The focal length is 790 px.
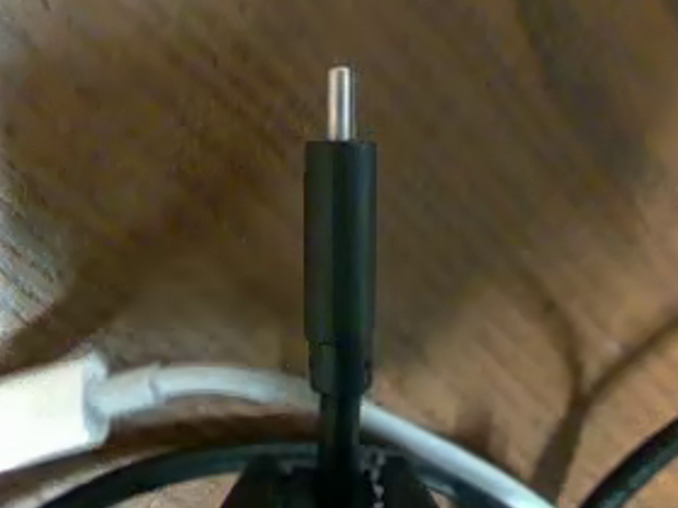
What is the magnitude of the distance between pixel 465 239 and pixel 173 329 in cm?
4.1

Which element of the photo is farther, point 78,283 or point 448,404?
point 448,404

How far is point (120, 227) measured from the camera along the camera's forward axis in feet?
0.311

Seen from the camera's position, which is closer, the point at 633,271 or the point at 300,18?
the point at 300,18

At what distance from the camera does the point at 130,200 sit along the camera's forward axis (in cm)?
9.4

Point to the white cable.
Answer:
[205, 390]

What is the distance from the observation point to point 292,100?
9.5 centimetres

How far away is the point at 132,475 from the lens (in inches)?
4.22

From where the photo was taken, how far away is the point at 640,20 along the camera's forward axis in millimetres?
104

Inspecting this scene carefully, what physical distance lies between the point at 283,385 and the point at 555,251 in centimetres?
4.4

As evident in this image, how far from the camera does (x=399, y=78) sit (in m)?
0.098

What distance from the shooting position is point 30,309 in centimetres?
9.6

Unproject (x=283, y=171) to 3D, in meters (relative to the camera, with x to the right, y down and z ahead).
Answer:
(-0.007, -0.010, 0.098)

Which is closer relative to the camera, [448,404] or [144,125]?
[144,125]

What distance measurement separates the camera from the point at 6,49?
0.273 ft

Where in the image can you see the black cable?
(343,246)

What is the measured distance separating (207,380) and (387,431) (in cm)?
2.8

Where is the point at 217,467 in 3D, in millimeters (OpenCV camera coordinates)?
(-17, 29, 110)
